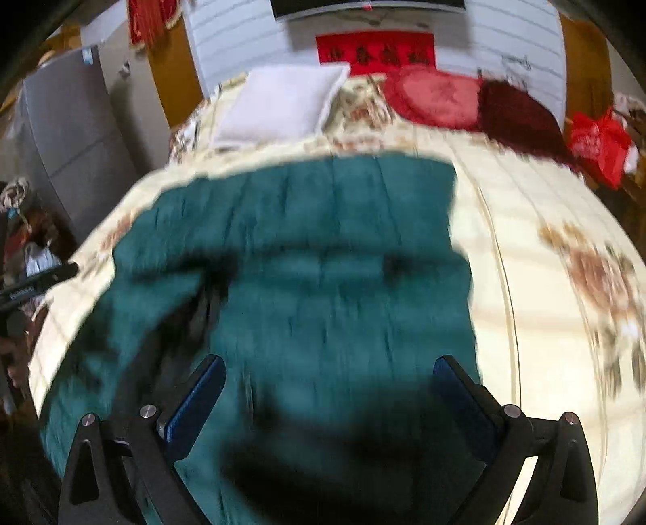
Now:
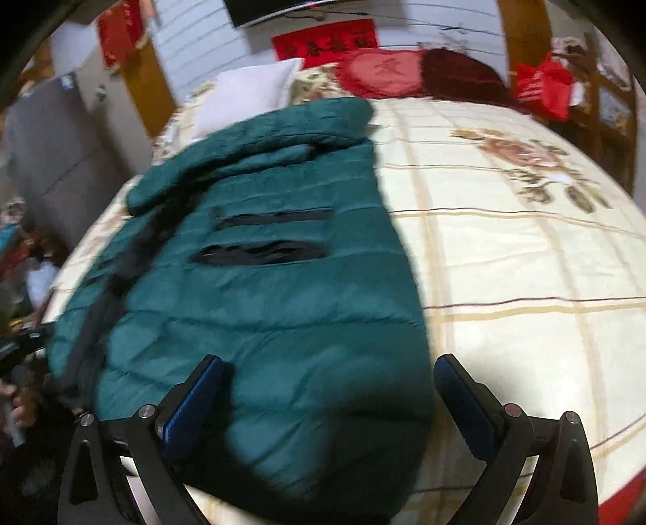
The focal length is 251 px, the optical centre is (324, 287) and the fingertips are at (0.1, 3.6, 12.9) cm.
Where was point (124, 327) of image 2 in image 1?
out of view
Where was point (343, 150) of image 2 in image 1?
[433, 278]
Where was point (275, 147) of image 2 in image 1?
[331, 247]
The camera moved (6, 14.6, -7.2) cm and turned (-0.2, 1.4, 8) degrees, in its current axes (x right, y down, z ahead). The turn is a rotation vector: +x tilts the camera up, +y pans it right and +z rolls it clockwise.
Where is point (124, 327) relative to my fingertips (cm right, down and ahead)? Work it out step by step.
Same point in image 1: out of view, so can't triangulate
Depth by eye ≈ 13.8 cm
Right of the camera ≈ -14.7 cm
Down from the camera ≈ 2.9 cm
From the fingertips = (right, down, depth) - fingertips = (-14.7, 2.9, 13.8) - (0.1, 3.6, 12.9) = (-14.8, -0.7, 0.9) cm
Would the fingertips close on that exact spot? no
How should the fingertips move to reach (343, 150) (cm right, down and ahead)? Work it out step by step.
Same point in image 1: (433, 278)
Lens distortion: too large to triangulate
Depth by eye ≈ 27.1 cm
Right of the camera ≈ 2.3 cm
Down from the camera ≈ -16.6 cm
From the fingertips = (right, down, depth) - fingertips = (2.3, -16.6, 27.1) - (0.1, 3.6, 12.9) = (2.2, -20.2, 14.2) cm
Would the fingertips close on that exact spot? no
